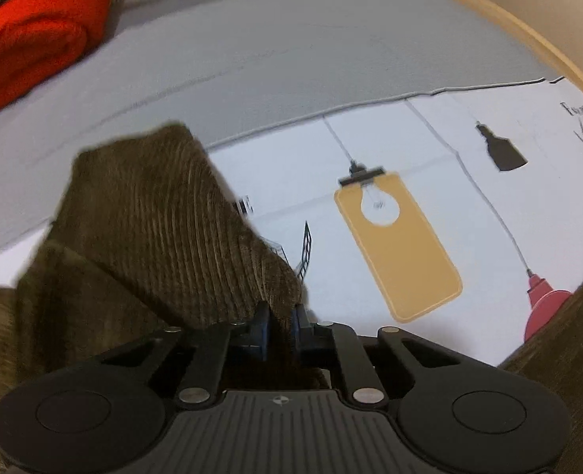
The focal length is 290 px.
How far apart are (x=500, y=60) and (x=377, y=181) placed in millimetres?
404

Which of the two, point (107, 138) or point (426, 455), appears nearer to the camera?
point (426, 455)

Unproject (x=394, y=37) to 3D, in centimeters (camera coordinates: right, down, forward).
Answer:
(16.2, -30.8, 36.1)

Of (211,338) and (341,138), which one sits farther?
(341,138)

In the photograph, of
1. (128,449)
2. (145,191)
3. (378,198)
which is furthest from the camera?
(378,198)

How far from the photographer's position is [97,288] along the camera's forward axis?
0.445 feet

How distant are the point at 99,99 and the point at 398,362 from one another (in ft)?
1.542

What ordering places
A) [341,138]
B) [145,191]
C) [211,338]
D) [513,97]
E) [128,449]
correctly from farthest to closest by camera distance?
1. [513,97]
2. [341,138]
3. [145,191]
4. [211,338]
5. [128,449]

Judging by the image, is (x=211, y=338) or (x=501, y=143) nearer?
(x=211, y=338)

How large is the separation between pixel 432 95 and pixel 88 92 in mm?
500

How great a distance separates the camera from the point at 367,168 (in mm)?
237

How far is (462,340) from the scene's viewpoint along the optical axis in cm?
16.7

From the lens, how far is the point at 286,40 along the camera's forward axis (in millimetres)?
358

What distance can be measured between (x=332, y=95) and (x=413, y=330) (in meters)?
0.242

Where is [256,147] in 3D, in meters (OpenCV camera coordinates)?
(-0.031, -0.080, 0.255)

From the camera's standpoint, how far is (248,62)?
33.3 cm

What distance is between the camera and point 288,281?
0.153m

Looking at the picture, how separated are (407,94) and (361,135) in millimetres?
98

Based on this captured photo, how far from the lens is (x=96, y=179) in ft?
0.657

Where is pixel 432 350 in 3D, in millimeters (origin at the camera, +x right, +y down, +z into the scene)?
(42, 33, 76)

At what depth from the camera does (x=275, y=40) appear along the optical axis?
361 mm

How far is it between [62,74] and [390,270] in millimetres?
714

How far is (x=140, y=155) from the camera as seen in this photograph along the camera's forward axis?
0.668 feet
